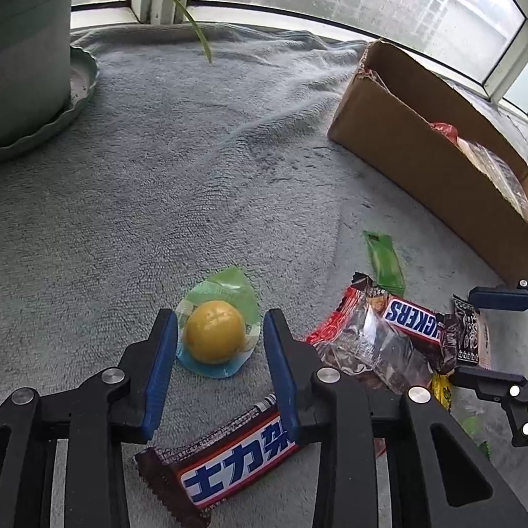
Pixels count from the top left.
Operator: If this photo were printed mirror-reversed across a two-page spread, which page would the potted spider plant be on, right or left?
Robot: Right.
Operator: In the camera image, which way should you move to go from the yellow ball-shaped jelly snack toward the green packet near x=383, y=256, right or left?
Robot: Right.
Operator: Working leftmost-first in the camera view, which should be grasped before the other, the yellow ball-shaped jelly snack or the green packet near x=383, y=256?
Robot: The yellow ball-shaped jelly snack.
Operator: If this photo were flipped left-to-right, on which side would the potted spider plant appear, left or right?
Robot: Right.
